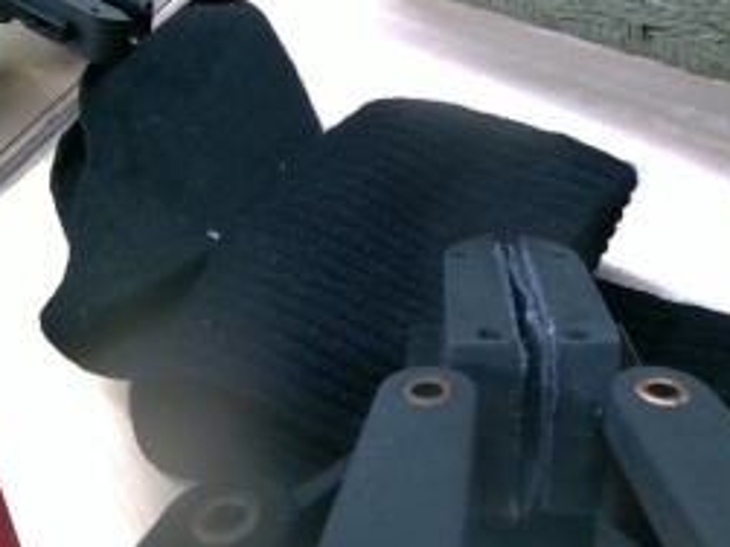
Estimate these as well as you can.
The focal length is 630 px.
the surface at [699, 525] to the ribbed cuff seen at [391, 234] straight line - 79 mm
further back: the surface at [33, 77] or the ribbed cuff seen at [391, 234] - The surface at [33, 77]
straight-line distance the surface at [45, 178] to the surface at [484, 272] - 237 mm
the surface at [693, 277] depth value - 125 mm
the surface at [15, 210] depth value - 269 mm
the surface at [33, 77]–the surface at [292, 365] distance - 286 mm
